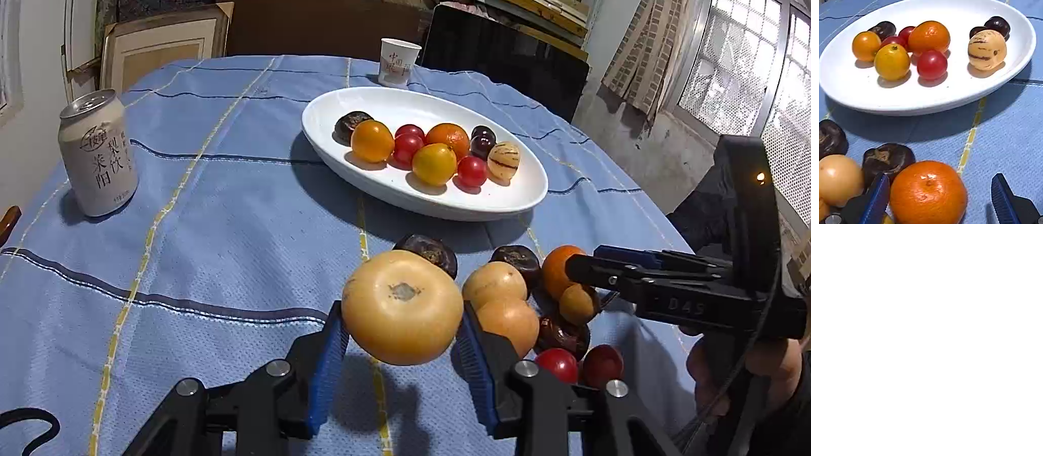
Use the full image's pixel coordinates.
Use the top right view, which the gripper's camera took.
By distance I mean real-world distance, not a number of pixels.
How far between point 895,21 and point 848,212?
0.30 metres

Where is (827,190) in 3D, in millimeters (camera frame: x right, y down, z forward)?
(-71, 52, 133)

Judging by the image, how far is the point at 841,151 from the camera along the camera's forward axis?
180mm

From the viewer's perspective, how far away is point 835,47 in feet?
0.89

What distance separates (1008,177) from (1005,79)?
0.07m

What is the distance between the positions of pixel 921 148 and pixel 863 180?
0.06 m

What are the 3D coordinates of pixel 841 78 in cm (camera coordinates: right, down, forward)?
(-10.4, -4.0, 24.2)

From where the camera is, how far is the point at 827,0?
4.478ft

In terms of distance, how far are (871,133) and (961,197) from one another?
4.44 inches

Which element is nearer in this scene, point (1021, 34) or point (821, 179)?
point (821, 179)

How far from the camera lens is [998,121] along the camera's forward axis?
18.4 cm

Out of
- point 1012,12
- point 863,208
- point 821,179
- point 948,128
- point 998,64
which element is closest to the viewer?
point 863,208

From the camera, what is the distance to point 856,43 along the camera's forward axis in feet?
0.81

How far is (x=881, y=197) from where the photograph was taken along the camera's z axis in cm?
10.4

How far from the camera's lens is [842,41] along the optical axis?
283 millimetres

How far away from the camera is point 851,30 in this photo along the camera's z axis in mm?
299

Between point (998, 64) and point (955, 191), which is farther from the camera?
point (998, 64)
